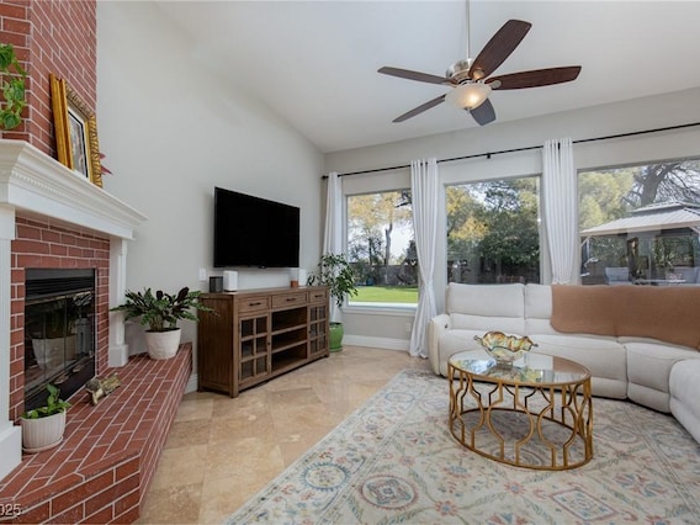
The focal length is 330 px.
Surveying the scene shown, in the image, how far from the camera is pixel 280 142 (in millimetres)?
4138

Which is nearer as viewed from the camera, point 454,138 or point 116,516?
point 116,516

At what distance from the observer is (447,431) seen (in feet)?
7.18

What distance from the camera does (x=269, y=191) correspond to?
3.97 metres

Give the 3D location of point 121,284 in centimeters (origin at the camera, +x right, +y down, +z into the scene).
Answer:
(-164, 16, 237)

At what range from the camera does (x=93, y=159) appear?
77.0 inches

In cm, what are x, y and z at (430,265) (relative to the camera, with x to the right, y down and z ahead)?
(103, 4, 426)

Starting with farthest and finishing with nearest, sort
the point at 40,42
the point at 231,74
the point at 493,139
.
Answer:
the point at 493,139, the point at 231,74, the point at 40,42

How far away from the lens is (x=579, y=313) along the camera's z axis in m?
3.21

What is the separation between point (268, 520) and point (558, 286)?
332 cm

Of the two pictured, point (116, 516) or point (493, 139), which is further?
point (493, 139)

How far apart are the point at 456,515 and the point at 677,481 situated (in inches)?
47.4

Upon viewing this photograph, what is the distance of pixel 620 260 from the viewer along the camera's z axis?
363 cm

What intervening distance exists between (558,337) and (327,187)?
347 centimetres

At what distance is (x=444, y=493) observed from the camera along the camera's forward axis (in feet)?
5.22

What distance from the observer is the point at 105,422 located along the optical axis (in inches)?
60.9

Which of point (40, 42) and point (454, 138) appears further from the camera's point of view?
point (454, 138)

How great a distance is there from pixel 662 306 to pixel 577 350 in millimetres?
828

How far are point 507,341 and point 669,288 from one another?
1831 mm

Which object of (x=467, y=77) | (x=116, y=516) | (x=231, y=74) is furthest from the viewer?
(x=231, y=74)

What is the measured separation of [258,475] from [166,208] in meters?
2.14

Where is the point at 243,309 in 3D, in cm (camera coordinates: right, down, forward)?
(-92, 41, 284)

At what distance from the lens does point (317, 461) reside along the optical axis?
1843 mm
